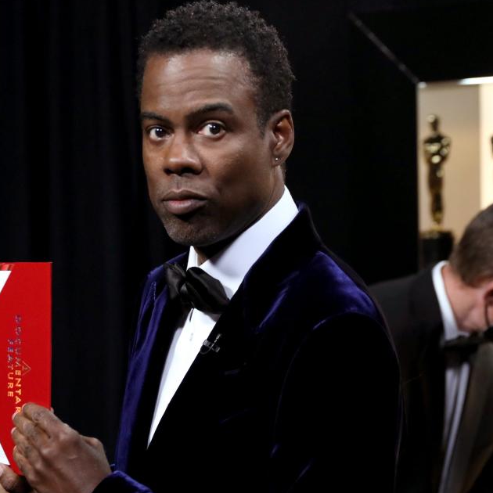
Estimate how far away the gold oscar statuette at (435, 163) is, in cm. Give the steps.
Opposite edges: (434, 114), (434, 264)
Actual span ≈ 36.9 cm
Apparent span = 264 - 114 = 150 px
Focal length ≈ 1120 px
Distance = focal length · actual span / apparent span = 1120 · 36.9 / 150 = 275.5 cm
